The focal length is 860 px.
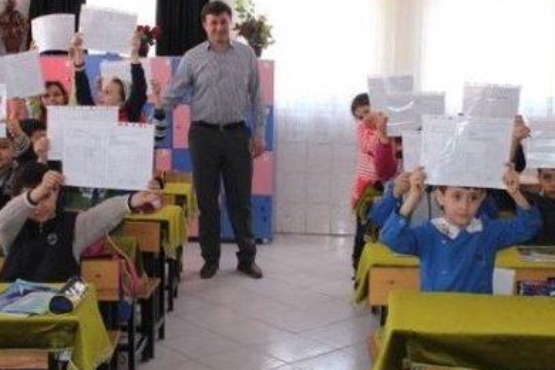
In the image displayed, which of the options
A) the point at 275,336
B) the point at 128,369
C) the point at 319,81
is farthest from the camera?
the point at 319,81

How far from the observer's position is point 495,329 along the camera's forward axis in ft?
8.23

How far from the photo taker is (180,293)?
540cm

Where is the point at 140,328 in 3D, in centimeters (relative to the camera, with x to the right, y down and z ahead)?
(-69, 72, 433)

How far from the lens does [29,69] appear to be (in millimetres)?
4001

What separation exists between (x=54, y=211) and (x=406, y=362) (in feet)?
4.85

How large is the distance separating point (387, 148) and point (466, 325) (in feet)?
9.05

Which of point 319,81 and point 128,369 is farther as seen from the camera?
point 319,81

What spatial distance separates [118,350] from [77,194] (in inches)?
32.2

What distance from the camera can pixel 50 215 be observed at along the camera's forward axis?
3245 mm

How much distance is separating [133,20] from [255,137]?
1.48 metres

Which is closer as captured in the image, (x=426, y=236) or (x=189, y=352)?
(x=426, y=236)

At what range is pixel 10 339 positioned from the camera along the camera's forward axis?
8.26 feet

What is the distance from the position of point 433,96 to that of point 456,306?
197 cm

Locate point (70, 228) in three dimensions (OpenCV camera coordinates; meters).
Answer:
(-0.79, 0.17, 3.27)

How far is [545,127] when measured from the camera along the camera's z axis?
12.0 ft

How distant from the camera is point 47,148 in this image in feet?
10.4

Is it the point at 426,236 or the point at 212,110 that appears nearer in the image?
the point at 426,236

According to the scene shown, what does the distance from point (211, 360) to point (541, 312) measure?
6.52 ft

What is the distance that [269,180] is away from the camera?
7106 millimetres

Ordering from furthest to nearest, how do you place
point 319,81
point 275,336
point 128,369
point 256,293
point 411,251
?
point 319,81, point 256,293, point 275,336, point 128,369, point 411,251

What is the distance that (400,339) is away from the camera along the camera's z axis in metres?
2.52

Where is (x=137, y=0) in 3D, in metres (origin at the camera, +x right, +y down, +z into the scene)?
(-1.24, -1.63, 7.52)
